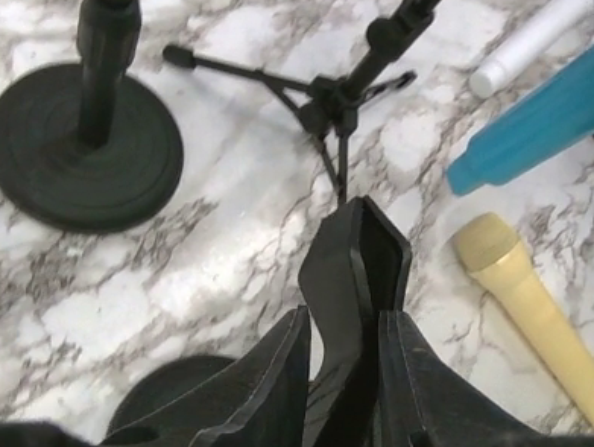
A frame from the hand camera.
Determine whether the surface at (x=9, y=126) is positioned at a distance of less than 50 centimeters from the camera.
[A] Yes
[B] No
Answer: A
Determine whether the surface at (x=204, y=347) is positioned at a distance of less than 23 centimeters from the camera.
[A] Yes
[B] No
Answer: B
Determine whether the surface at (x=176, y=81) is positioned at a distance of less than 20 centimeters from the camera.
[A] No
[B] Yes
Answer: A
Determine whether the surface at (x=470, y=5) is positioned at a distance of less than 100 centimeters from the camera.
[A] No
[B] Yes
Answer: B
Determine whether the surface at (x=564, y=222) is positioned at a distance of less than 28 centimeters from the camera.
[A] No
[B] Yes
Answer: A
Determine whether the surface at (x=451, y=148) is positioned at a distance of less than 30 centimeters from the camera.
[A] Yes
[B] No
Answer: B
